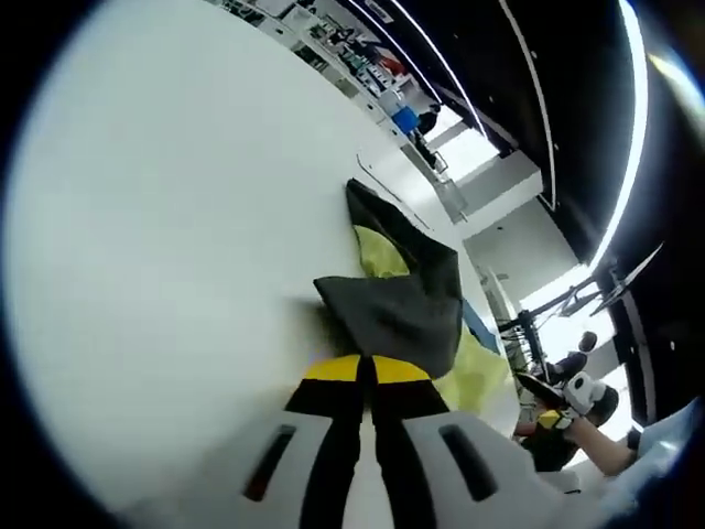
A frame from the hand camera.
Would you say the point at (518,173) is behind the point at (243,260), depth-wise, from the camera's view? yes
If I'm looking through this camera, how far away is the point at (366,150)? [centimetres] 49.0
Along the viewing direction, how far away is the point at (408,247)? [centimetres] 26.2
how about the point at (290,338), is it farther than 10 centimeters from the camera yes
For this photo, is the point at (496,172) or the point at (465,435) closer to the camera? point at (465,435)
